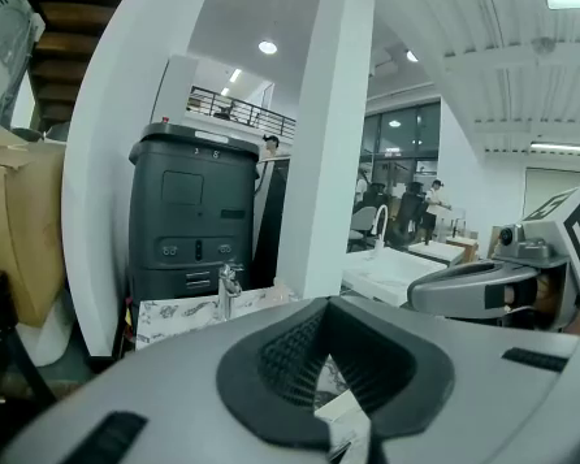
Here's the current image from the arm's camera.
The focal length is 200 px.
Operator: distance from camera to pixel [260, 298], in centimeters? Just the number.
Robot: 65
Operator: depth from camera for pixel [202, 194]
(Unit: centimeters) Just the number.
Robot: 79
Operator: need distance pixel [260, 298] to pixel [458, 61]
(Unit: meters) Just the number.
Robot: 2.80
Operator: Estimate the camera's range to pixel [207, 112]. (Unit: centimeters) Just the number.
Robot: 478
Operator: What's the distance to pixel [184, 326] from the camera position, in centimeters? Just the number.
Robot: 49
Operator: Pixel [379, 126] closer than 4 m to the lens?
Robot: no
